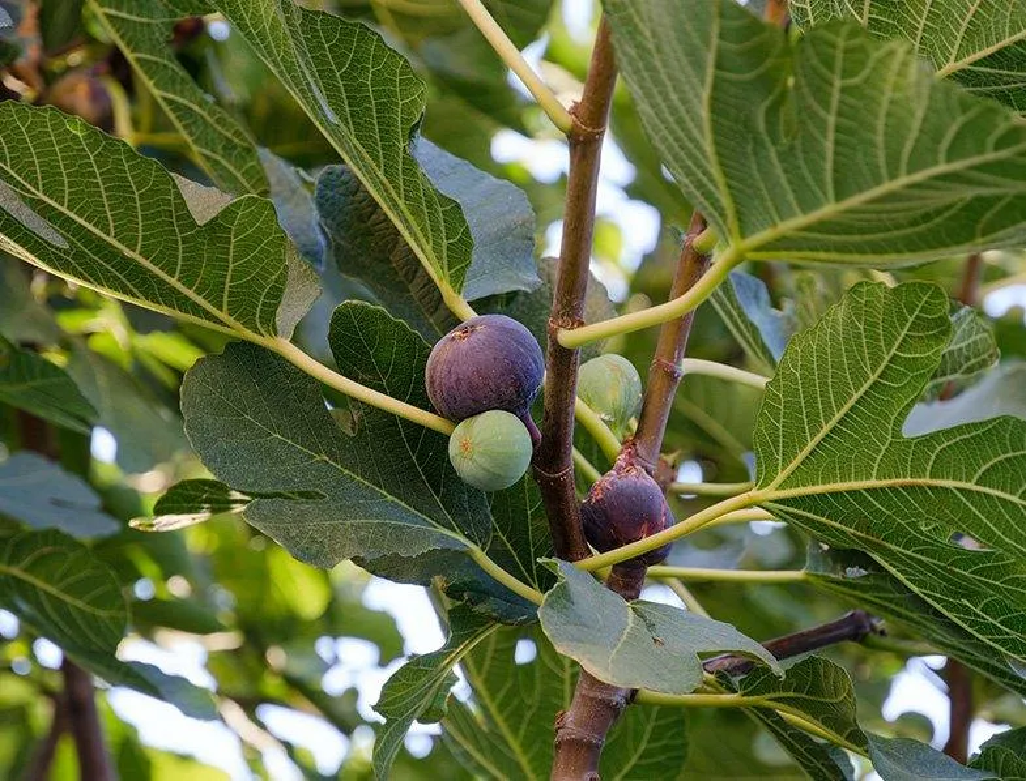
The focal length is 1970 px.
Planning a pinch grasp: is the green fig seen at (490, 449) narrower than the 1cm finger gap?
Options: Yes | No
No
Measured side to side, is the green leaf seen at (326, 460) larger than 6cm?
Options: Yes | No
Yes
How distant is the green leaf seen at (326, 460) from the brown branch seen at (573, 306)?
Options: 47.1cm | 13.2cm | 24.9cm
13.2cm
